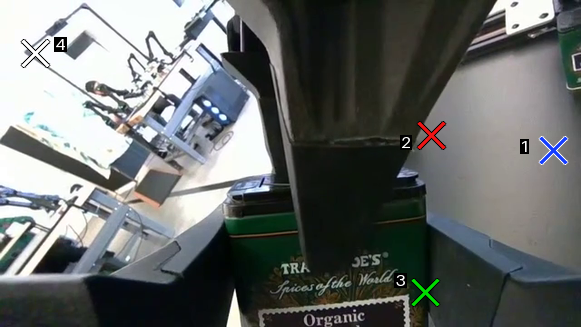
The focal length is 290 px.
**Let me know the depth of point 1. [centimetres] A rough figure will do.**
Close to 30 centimeters.

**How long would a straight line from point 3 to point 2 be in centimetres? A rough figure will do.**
They're about 38 centimeters apart.

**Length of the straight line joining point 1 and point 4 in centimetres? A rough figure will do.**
Straight line: 422 centimeters.

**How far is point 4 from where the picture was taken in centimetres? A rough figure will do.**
That's 306 centimeters.

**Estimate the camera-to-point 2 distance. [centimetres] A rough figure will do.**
Estimated at 42 centimeters.

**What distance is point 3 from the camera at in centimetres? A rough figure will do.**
Estimated at 8 centimeters.

